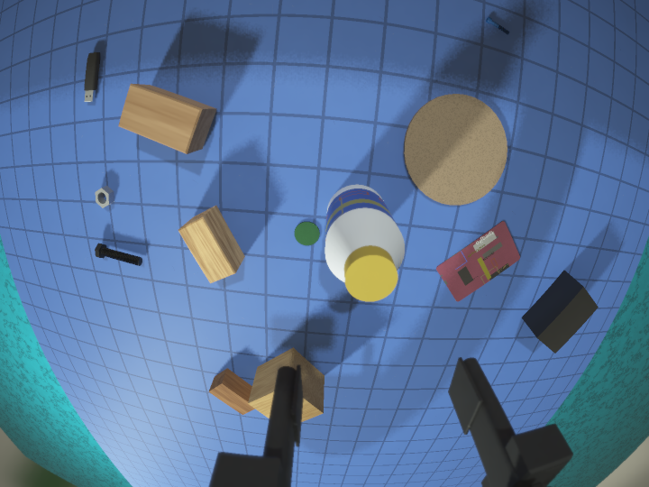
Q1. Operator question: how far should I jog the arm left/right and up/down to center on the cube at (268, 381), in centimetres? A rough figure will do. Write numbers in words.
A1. Nine centimetres left / sixteen centimetres down.

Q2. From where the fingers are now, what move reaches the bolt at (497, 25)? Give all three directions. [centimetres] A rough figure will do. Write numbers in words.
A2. Thirteen centimetres right / twenty centimetres up / seventeen centimetres forward.

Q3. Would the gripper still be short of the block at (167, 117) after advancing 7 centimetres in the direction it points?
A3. Yes.

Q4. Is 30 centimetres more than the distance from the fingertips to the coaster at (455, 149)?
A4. Yes.

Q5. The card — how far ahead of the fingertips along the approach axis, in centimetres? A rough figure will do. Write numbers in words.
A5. Eighteen centimetres.

